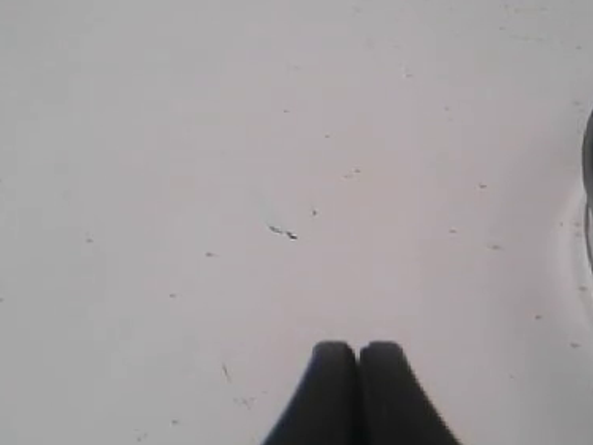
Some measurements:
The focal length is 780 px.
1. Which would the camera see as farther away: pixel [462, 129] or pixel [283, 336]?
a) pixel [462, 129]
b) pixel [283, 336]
a)
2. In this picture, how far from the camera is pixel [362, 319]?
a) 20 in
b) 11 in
b)
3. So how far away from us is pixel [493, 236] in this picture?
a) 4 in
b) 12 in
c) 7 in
b)
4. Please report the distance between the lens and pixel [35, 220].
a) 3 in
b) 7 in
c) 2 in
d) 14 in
d)
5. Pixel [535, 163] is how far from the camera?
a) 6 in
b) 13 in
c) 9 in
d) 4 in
b)
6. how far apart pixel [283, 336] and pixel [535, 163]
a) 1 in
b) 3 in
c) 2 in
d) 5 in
d)
